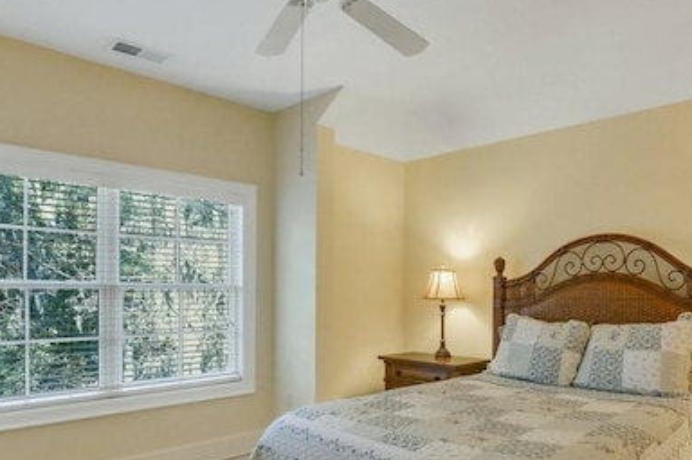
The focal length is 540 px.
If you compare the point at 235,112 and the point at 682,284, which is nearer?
the point at 682,284

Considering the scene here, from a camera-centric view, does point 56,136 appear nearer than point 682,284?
No

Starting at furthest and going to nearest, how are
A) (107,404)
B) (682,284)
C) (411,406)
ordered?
(107,404)
(682,284)
(411,406)

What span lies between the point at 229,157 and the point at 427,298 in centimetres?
195

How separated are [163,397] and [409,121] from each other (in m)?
2.89

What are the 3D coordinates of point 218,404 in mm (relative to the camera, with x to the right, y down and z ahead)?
(-989, 1391, 4272)

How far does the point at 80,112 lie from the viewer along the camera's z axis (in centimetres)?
386

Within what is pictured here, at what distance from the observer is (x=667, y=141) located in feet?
11.0

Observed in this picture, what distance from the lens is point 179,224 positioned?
426cm

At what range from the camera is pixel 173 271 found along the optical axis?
4.21 meters

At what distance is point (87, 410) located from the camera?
12.0 ft

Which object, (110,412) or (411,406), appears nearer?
(411,406)

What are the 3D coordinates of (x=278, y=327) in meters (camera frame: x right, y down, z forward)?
(-0.56, 0.84, 4.59)

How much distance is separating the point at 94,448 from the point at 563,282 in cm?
338

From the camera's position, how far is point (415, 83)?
3.98 m

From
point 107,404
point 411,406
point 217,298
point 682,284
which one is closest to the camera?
point 411,406

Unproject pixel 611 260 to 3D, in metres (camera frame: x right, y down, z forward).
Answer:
(1.84, 0.21, 3.53)

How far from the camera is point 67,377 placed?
12.1 ft

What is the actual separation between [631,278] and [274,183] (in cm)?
292

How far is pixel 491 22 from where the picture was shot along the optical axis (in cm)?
302

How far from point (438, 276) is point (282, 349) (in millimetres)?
1447

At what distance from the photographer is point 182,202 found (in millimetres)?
4293

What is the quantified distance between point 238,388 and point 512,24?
3308 millimetres
